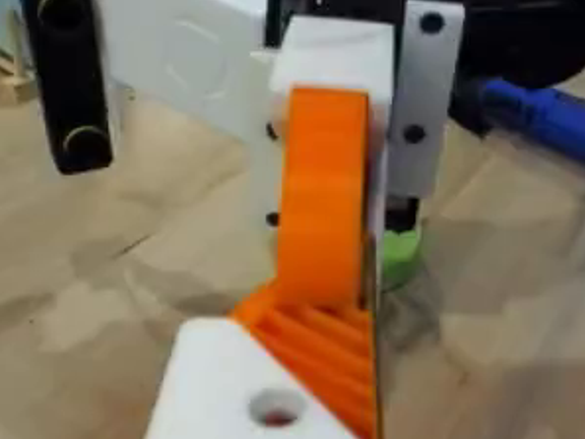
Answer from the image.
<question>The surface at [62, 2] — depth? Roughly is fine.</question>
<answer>Roughly 30 centimetres from the viewpoint.</answer>
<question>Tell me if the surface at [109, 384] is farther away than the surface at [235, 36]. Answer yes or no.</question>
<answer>yes</answer>
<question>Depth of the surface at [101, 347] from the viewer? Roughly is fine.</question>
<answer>Close to 38 centimetres.</answer>
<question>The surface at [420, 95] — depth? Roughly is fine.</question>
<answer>It's roughly 23 centimetres from the lens.</answer>
